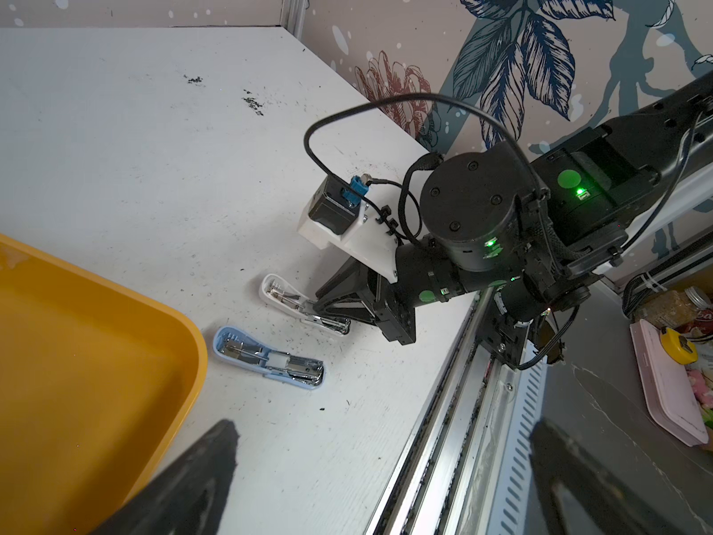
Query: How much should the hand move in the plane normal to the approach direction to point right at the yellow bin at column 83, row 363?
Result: It's 0.241 m left and 0.091 m down in the gripper's frame.
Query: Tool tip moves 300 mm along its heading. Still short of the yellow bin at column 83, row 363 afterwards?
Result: No
